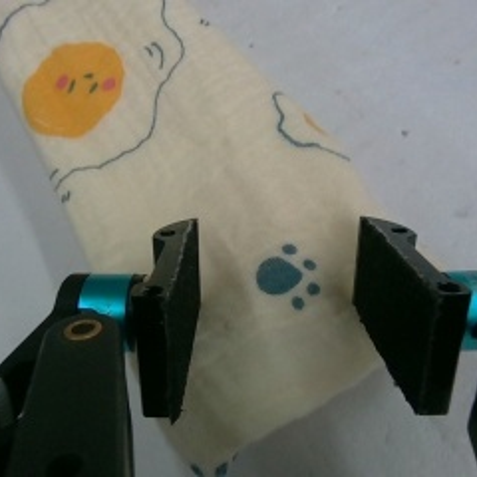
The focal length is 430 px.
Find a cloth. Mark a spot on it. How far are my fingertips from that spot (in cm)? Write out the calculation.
Where the fingertips would meet: pixel (268, 263), depth ≈ 11.2 cm
Cloth: pixel (173, 140), depth ≈ 12.8 cm
Ahead = object depth - fingertip depth = 12.8 - 11.2 = 1.6 cm
Right of the fingertips ≈ -2.7 cm
Down from the fingertips ≈ -3.6 cm
Straight-line distance = sqrt(ahead^2 + right^2 + down^2) = sqrt(1.6^2 + (-2.7)^2 + (-3.6)^2) = 4.8 cm
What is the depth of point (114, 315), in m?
0.074
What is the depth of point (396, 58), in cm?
15.1
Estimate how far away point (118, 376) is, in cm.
5.7
